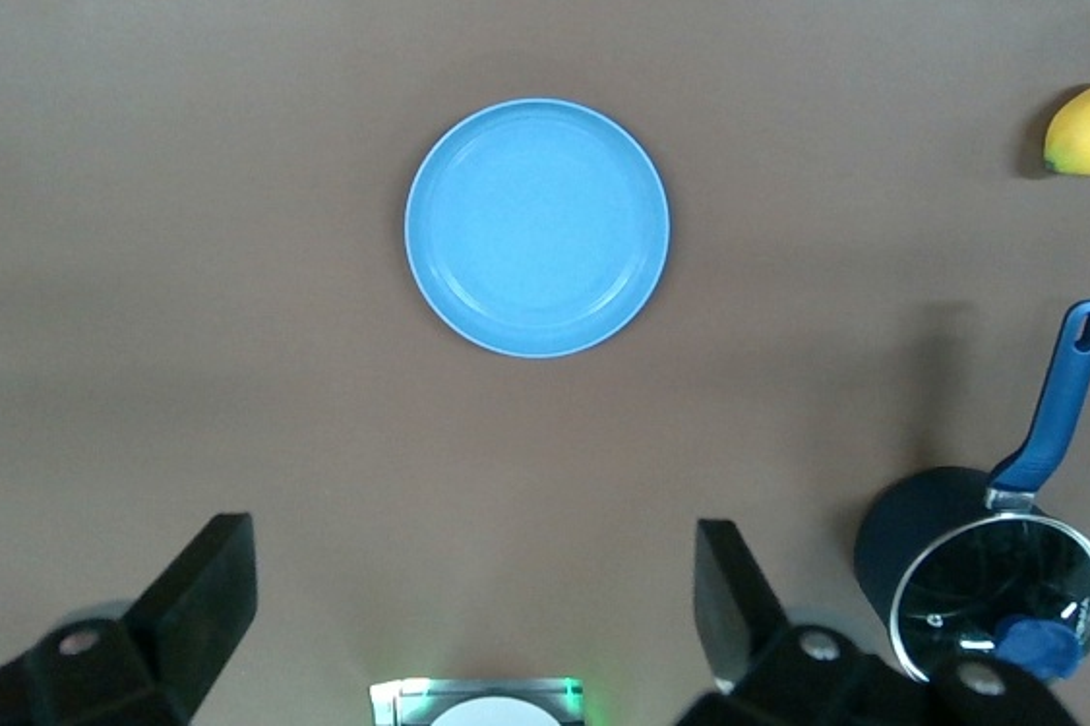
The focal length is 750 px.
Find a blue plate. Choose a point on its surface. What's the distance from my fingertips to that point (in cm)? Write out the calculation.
Where the fingertips would meet: at (482, 537), depth ≈ 16.4 cm
Blue plate: at (537, 208), depth ≈ 57.8 cm
Forward = object depth - fingertip depth = 57.8 - 16.4 = 41.4 cm
Right of the fingertips ≈ 1.5 cm
Down from the fingertips ≈ -10.3 cm
Total distance = √(forward² + right² + down²) = √(41.4² + 1.5² + (-10.3)²) = 42.7 cm
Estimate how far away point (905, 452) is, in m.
0.64
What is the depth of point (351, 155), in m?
0.57
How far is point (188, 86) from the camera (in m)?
0.56
